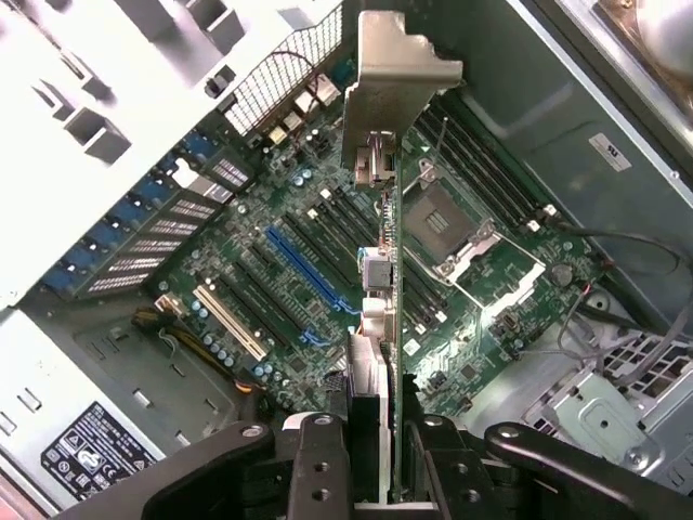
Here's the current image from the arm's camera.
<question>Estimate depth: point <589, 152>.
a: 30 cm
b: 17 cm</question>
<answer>a</answer>
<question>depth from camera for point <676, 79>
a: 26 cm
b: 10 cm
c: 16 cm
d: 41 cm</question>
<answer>d</answer>
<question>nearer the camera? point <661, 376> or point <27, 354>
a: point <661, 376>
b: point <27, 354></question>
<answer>b</answer>
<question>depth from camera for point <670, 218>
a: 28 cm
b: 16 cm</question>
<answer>a</answer>
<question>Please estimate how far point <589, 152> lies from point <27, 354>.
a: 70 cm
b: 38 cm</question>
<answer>b</answer>
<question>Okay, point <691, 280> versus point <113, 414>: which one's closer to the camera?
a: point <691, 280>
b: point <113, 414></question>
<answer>b</answer>
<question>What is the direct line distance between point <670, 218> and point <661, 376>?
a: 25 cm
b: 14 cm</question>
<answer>b</answer>
